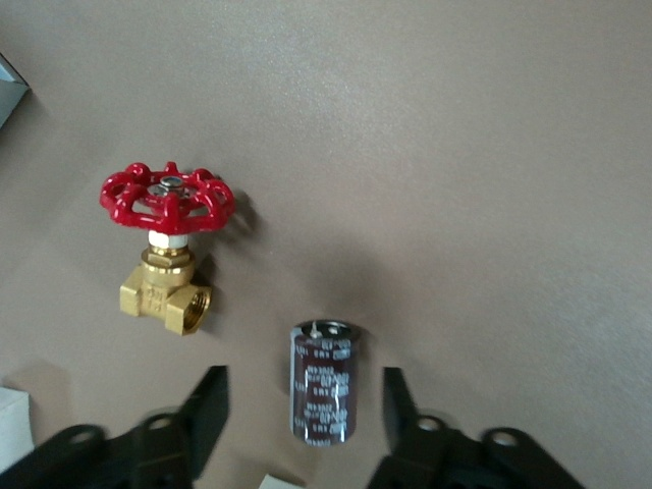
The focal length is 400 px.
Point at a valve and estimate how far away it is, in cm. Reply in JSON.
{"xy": [179, 204], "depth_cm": 15.2}
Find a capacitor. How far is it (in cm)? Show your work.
Position in the image: (324, 343)
Endpoints: (325, 320), (325, 445)
Apparent span = 445 - 320 = 125 px
Actual span ≈ 5.2 cm
Distance from the camera = focal length × actual span / apparent span = 400 × 5.2 / 125 = 16.6 cm
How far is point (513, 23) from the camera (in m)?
0.151
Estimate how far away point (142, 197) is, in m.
0.148
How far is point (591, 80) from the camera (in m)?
0.149
